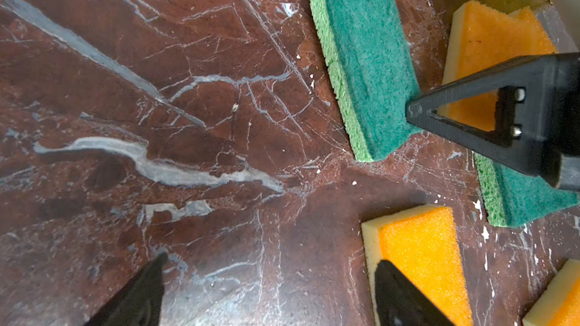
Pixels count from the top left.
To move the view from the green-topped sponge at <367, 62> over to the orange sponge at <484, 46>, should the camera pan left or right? right
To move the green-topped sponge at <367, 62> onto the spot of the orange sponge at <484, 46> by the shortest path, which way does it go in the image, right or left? right
